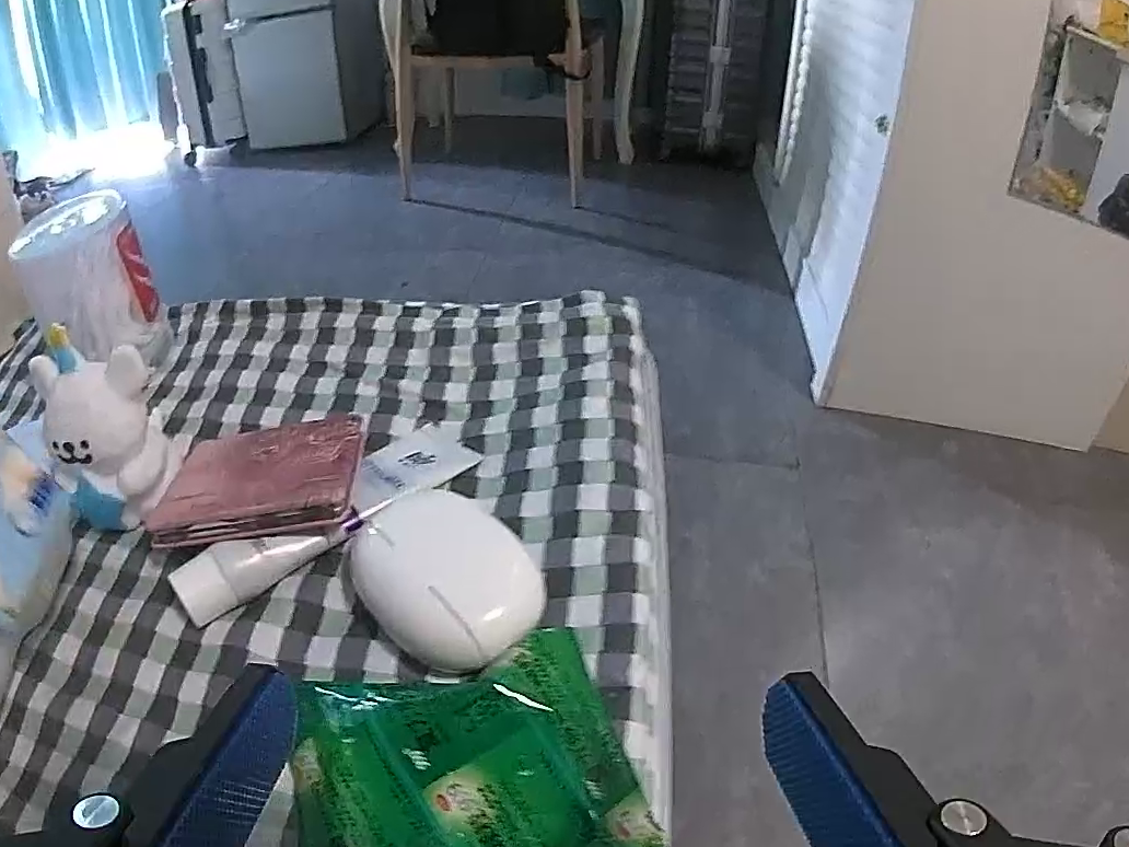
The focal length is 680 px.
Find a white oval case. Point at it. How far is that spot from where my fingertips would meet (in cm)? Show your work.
Where the fingertips would meet: at (535, 677), depth: about 12.9 cm
White oval case: at (449, 577), depth: about 18.1 cm
Ahead = object depth - fingertip depth = 18.1 - 12.9 = 5.2 cm
Right of the fingertips: about -2.3 cm
Down from the fingertips: about -1.3 cm
Straight-line distance = sqrt(ahead^2 + right^2 + down^2) = sqrt(5.2^2 + (-2.3)^2 + (-1.3)^2) = 5.8 cm
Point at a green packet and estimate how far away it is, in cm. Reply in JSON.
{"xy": [465, 796], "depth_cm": 14.8}
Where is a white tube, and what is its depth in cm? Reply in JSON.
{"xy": [246, 571], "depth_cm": 19.5}
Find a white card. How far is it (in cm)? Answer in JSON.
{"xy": [421, 455], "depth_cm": 24.5}
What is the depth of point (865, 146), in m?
0.861
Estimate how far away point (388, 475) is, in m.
0.235
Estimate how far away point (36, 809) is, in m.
0.144
